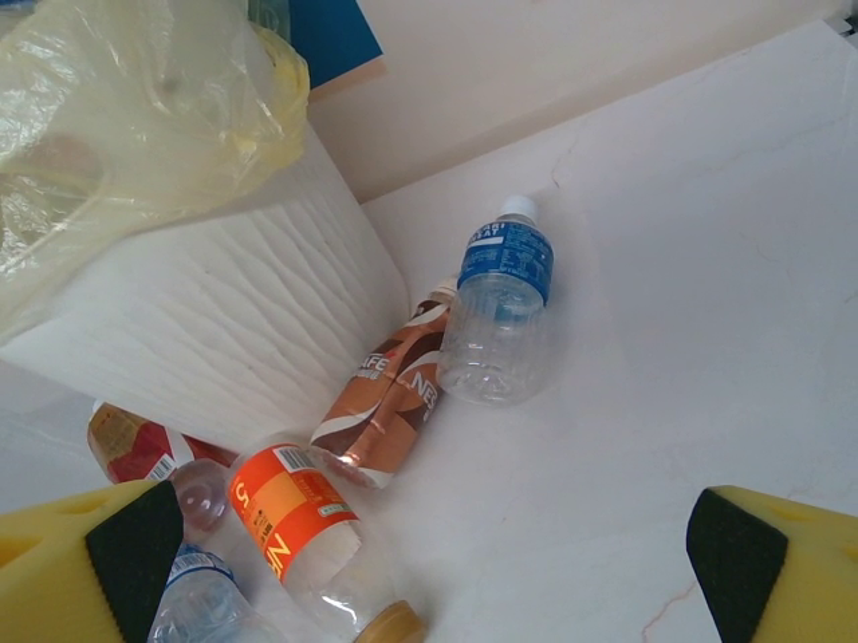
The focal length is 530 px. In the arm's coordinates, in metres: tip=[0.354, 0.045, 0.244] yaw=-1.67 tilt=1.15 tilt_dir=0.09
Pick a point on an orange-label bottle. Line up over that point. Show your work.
Orange-label bottle: pixel (284, 498)
Going straight down, the gripper lands: below the image
Offset right in the image ≈ -0.173 m
Offset up in the image ≈ 0.077 m
Image right, in the arm's axes = (cos(yaw), sin(yaw)) = (cos(-1.67), sin(-1.67)) = (-0.099, -0.995)
Image up, in the arm's axes = (-sin(yaw), cos(yaw)) = (0.995, -0.099)
Move = offset right * image right + offset up * image up = -0.173 * (-0.099, -0.995) + 0.077 * (0.995, -0.099) = (0.094, 0.165) m
Target = tip + move = (0.354, 0.045) + (0.094, 0.165) = (0.448, 0.210) m
Length of the move = sqrt(0.094^2 + 0.165^2) = 0.190 m
Lined up before moving (within 0.02 m)? 0.190 >= 0.02, so no
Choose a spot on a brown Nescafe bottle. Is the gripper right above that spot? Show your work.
Brown Nescafe bottle: pixel (368, 432)
Going straight down, the gripper lands: below the image
Offset right in the image ≈ -0.119 m
Offset up in the image ≈ 0.113 m
Image right, in the arm's axes = (cos(yaw), sin(yaw)) = (cos(-1.67), sin(-1.67)) = (-0.099, -0.995)
Image up, in the arm's axes = (-sin(yaw), cos(yaw)) = (0.995, -0.099)
Move = offset right * image right + offset up * image up = -0.119 * (-0.099, -0.995) + 0.113 * (0.995, -0.099) = (0.124, 0.107) m
Target = tip + move = (0.354, 0.045) + (0.124, 0.107) = (0.478, 0.152) m
Length of the move = sqrt(0.124^2 + 0.107^2) = 0.164 m
Lined up (within 0.02 m)? 0.164 >= 0.02, so no
